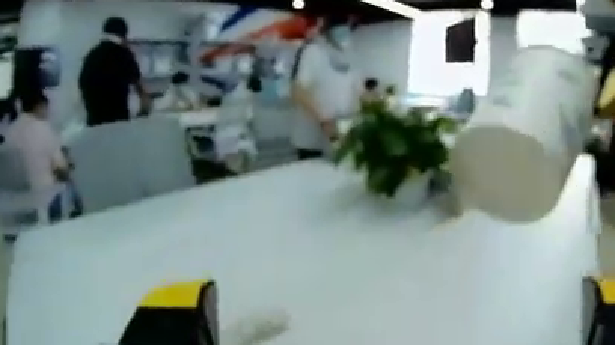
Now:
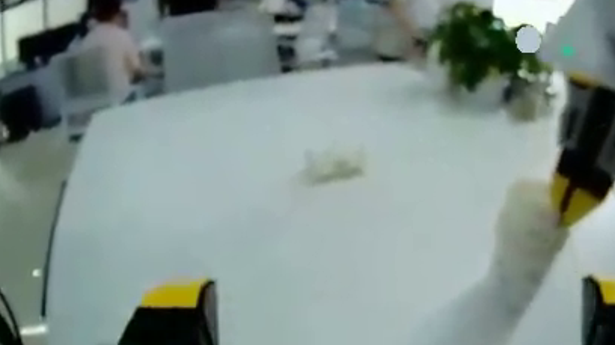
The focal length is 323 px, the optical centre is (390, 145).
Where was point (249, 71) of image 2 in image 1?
[164, 184]
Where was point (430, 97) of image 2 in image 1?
[352, 203]
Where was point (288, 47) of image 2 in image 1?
[207, 138]
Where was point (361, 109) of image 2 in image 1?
[279, 232]
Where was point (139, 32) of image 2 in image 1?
[61, 121]
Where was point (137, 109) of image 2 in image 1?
[58, 232]
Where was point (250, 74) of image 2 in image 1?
[166, 186]
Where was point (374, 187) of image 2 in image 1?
[303, 341]
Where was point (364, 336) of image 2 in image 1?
out of view
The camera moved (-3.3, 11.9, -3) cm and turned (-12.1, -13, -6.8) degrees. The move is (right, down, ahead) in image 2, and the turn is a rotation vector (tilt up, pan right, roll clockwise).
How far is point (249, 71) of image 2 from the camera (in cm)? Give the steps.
Same point in image 1: (164, 184)
Lens distortion: too large to triangulate
Depth ≈ 109.9 cm
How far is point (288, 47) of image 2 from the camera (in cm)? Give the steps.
Same point in image 1: (207, 138)
Lens distortion: too large to triangulate
Depth ≈ 262.9 cm
